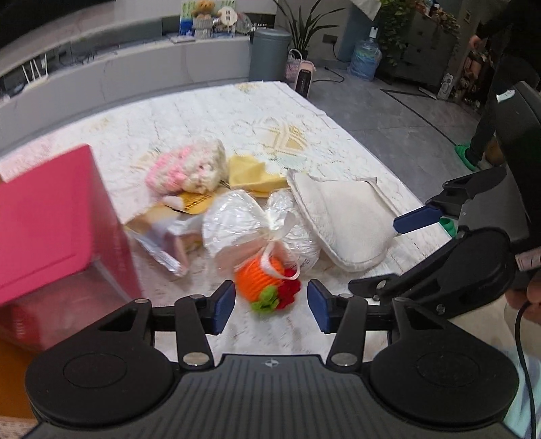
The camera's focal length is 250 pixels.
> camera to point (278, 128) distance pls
39.5 cm or so.
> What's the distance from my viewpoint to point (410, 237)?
Its depth is about 29.1 cm.
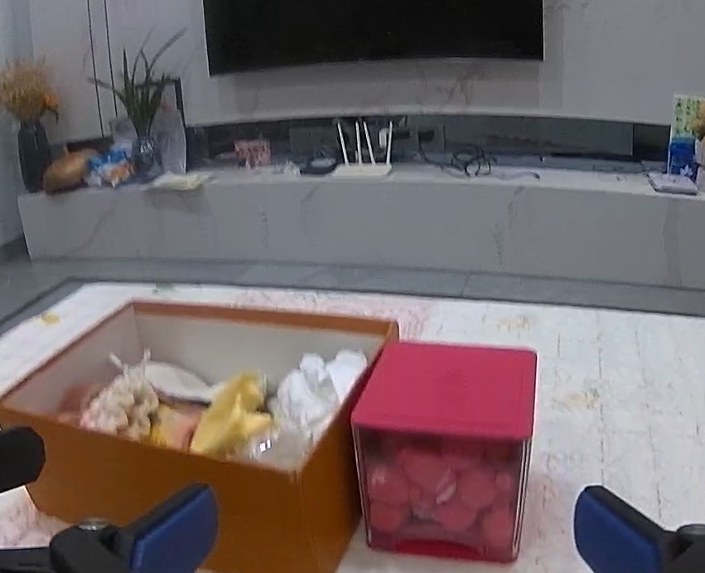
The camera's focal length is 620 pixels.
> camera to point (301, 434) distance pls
42.5 cm or so.
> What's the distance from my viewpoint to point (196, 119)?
Its depth is about 234.5 cm.
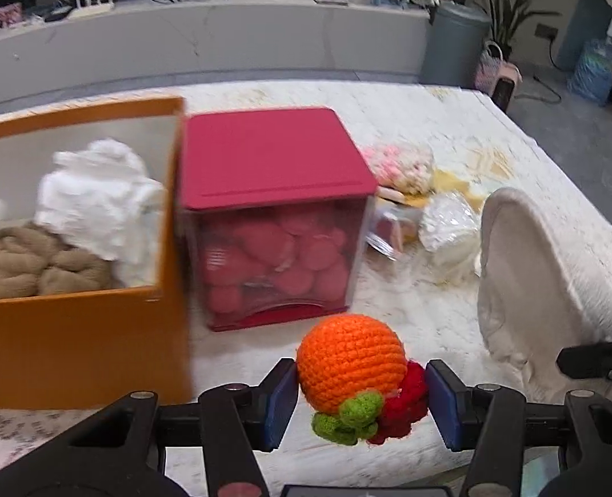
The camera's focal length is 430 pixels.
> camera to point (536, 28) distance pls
195.0 cm or so.
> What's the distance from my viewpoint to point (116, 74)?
Its depth is about 155.4 cm.
